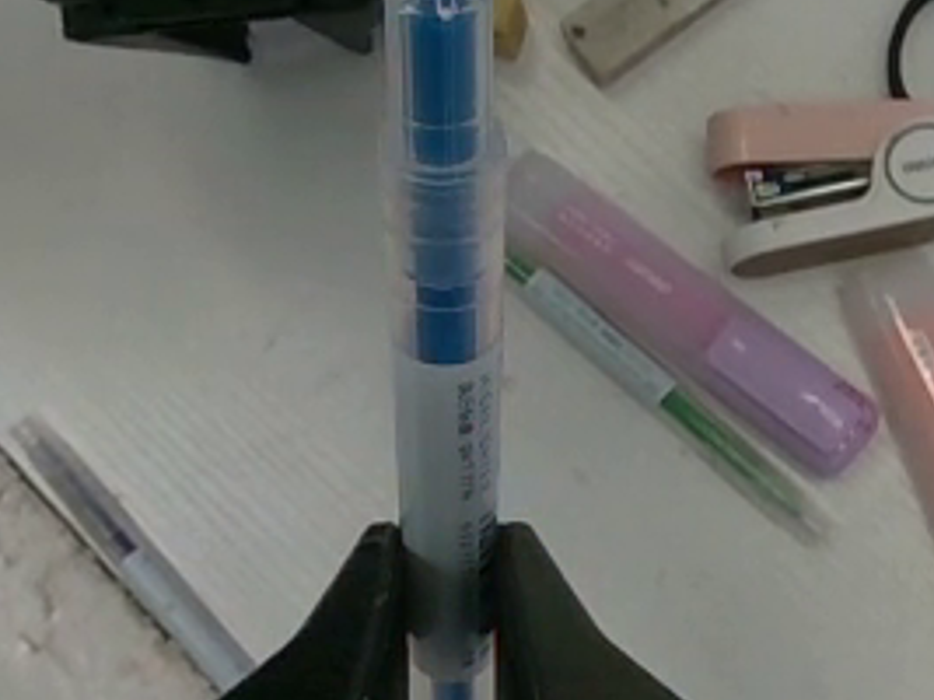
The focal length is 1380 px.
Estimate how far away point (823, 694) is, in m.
0.34
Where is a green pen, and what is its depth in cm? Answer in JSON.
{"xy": [564, 309], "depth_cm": 36.7}
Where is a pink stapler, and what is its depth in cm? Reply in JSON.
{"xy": [844, 180], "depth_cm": 34.5}
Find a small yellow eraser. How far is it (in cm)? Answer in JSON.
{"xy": [519, 36], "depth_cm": 38.3}
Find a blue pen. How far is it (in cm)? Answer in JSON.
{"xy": [442, 141], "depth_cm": 10.9}
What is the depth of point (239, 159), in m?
0.40
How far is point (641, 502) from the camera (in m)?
0.36
